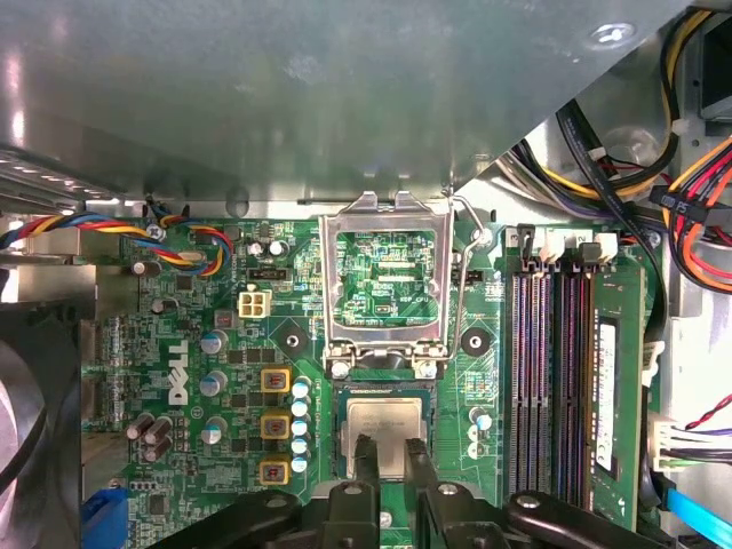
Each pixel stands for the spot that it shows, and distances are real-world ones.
- Please determine how far apart the point at x=96, y=429 and the point at x=185, y=403 are. Say it as you would aloud.
- four centimetres
- What distance is the mobo @ x=184, y=343 from the camera at? Say it as you would aloud.
- nineteen centimetres
- The point at x=219, y=502 and the point at x=24, y=446: which one is nearer to the camera?
- the point at x=24, y=446
- Tell me by how much the point at x=185, y=403 is farther from the camera than the point at x=387, y=150. Say it as you would aloud.
- seven centimetres
- How far away does the point at x=499, y=79 sit from the point where this was shot? Say it as you would aloud.
- seven centimetres
